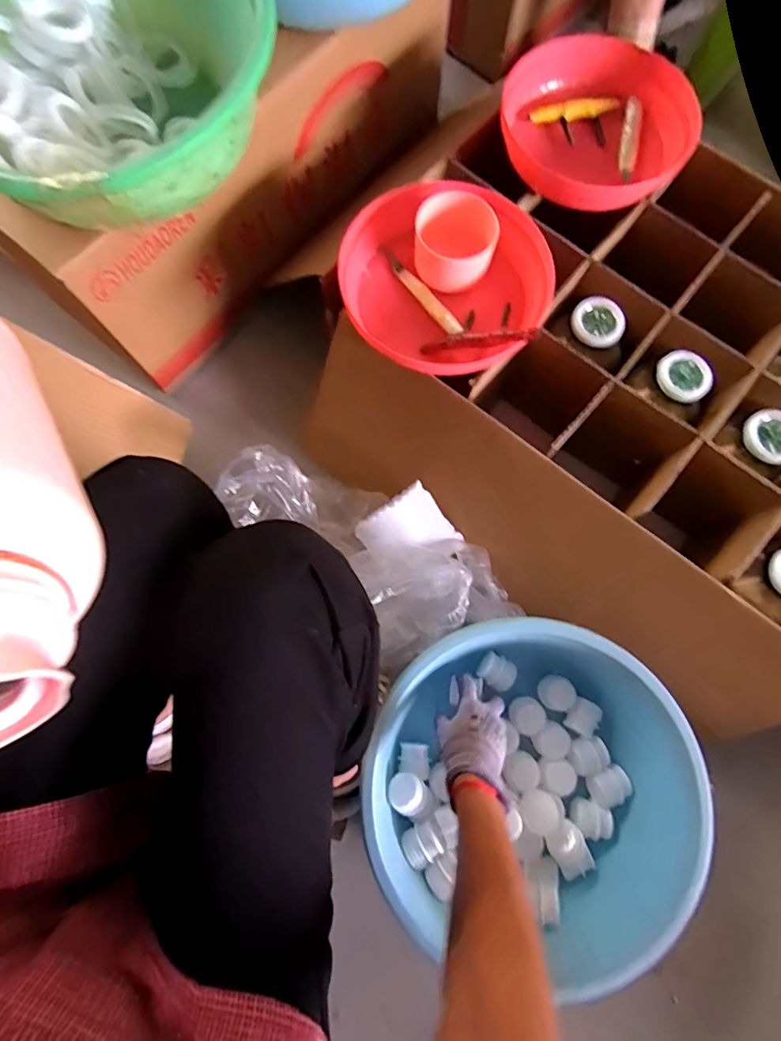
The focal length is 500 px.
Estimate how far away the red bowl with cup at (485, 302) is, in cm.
57.4
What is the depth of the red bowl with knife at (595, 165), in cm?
63.8
